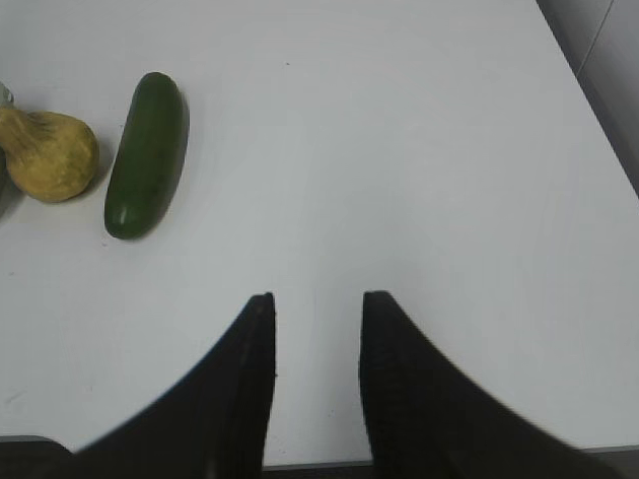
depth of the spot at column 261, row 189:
430mm
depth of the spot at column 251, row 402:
88mm
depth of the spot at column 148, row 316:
369mm
